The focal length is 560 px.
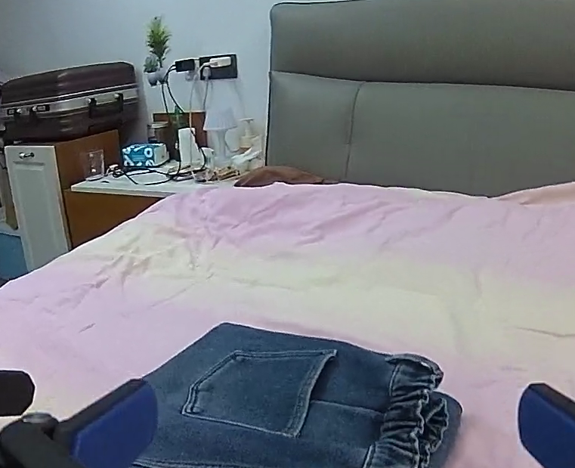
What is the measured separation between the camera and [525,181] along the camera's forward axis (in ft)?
4.00

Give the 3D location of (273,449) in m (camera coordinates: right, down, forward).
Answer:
(-0.013, 0.172, 0.426)

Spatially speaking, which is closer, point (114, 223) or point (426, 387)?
point (426, 387)

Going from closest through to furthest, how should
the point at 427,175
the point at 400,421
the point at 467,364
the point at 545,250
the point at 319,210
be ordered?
the point at 400,421
the point at 467,364
the point at 545,250
the point at 319,210
the point at 427,175

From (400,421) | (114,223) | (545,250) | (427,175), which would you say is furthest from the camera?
(114,223)

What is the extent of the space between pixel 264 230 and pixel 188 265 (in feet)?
0.56

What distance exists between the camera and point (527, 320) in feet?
2.22

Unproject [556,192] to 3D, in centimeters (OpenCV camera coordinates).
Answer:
(56.1, -9.1, 107.4)

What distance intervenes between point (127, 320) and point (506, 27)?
1118 millimetres

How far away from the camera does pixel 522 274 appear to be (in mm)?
789

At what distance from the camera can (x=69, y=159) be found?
1999mm

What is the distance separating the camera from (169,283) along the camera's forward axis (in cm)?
90.3

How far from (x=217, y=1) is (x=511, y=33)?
1.08m

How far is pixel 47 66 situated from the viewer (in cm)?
261.1

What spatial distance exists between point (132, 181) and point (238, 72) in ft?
1.73

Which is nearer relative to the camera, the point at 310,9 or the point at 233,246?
the point at 233,246

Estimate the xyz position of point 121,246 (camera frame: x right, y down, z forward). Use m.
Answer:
(-0.312, 0.021, 1.015)

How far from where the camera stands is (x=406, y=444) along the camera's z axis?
406 millimetres

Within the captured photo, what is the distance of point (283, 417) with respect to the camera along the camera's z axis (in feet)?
1.54

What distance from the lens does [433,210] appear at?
1.04 meters

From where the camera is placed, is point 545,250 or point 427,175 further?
point 427,175

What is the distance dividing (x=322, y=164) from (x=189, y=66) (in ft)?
2.59

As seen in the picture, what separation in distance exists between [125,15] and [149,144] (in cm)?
58.6
